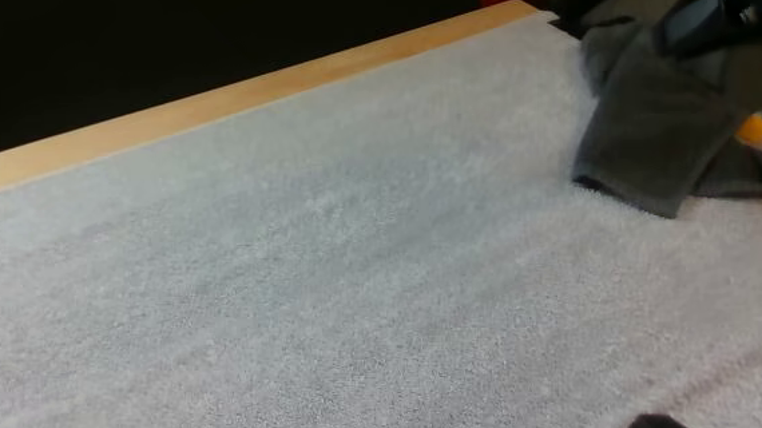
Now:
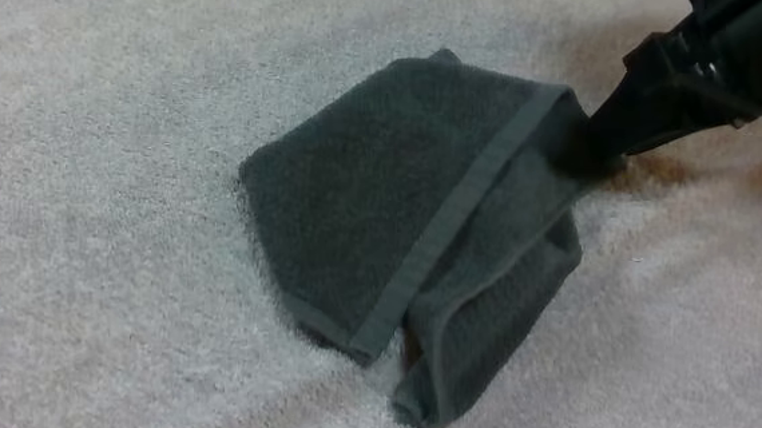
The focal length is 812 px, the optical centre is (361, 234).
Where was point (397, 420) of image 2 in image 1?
out of view
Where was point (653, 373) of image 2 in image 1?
out of view
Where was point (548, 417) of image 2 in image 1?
out of view
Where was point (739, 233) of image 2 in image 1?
out of view
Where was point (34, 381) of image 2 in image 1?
out of view
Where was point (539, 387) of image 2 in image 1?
out of view
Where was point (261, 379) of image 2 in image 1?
out of view
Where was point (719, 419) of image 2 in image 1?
out of view
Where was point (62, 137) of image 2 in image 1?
out of view
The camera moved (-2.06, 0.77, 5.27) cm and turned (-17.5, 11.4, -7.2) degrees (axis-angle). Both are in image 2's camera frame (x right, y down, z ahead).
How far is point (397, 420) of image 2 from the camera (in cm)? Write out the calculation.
In image 1: out of view, so can't triangulate
Depth by eye ≈ 36.4 cm
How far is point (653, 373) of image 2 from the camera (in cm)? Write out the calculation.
In image 1: out of view, so can't triangulate
Depth by eye ≈ 40.5 cm
